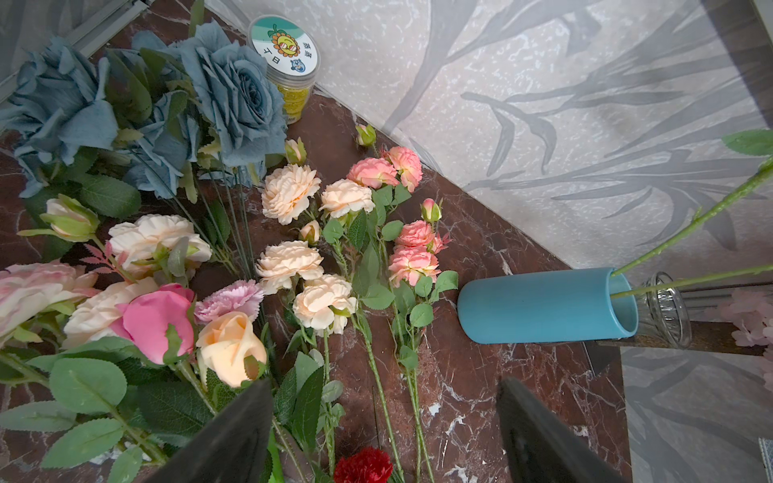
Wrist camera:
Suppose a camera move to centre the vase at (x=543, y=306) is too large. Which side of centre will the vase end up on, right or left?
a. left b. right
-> a. left
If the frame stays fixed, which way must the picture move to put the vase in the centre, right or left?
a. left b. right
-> a. left
